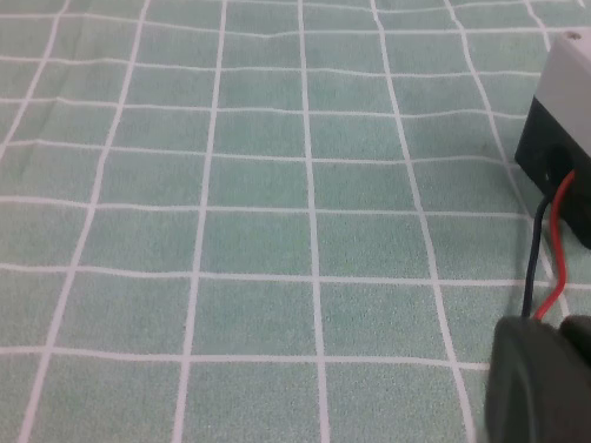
Depth order question: does the spot at (321, 187) come after the spot at (250, 82) going away from the camera?

No

